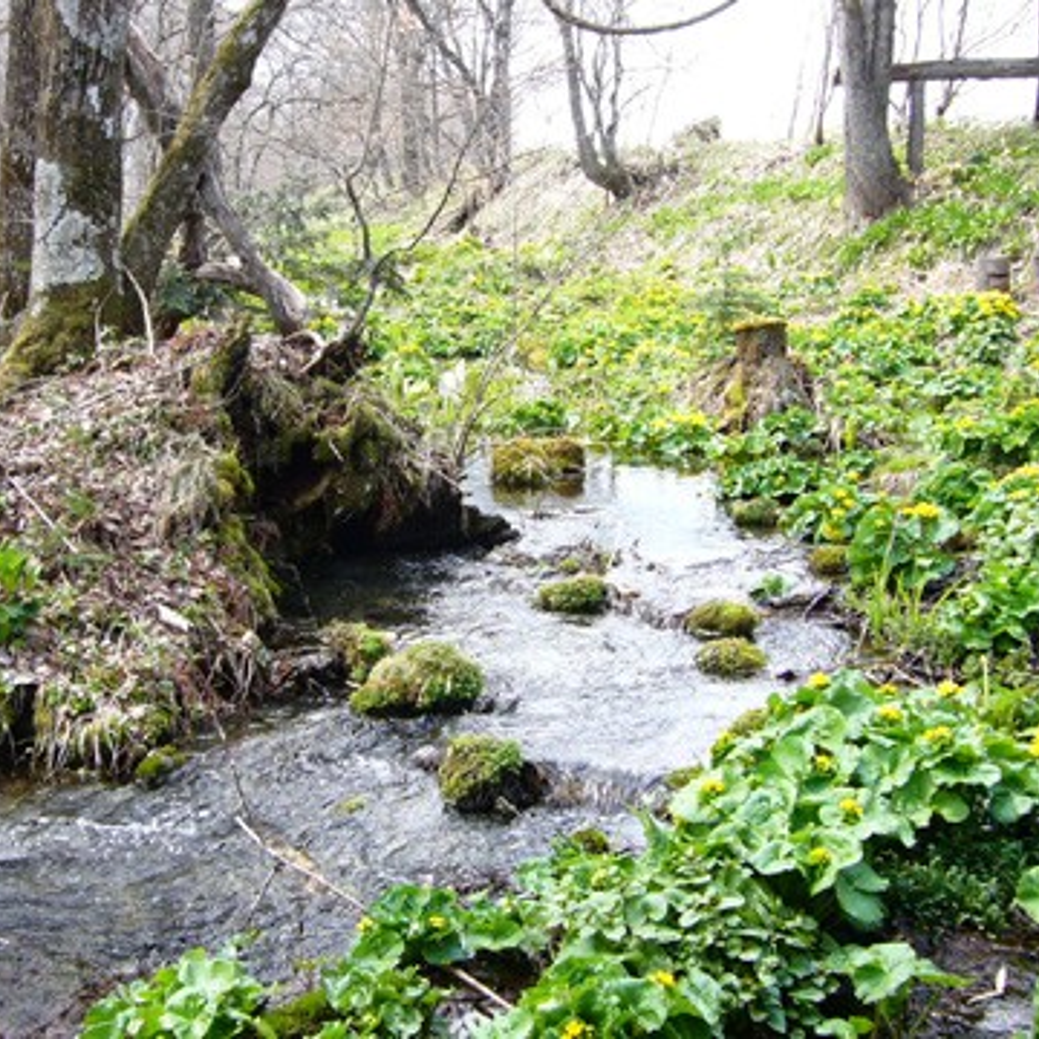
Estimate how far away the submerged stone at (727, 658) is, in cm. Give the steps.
Endpoints: (694, 659), (768, 659)
True size: about 35.7 cm
Size in the image = 768 - 694 = 74 px
Focal length: about 1220 px
Depth = focal length * true size / size in the image = 1220 * 35.7 / 74 = 588.6 cm
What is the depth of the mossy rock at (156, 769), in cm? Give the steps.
Endpoints: (137, 783), (177, 748)
True size: about 21.8 cm
Size in the image = sqrt((177 - 137)^2 + (783 - 748)^2) = 53 px
Depth = focal length * true size / size in the image = 1220 * 21.8 / 53 = 501.8 cm
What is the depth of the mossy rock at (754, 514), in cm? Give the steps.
Endpoints: (729, 512), (779, 515)
True size: about 34.5 cm
Size in the image = sqrt((779 - 729)^2 + (515 - 512)^2) = 50 px
Depth = focal length * true size / size in the image = 1220 * 34.5 / 50 = 841.8 cm
